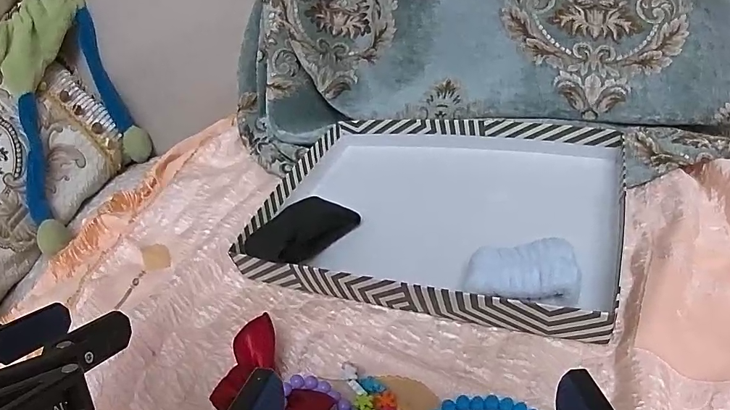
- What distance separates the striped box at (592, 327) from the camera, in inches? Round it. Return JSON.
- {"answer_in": 11}
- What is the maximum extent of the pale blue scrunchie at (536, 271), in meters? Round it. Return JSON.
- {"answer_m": 0.08}
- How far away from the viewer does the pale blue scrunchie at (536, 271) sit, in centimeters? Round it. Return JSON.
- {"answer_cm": 30}
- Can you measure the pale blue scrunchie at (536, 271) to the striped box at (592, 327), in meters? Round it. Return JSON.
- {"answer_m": 0.05}
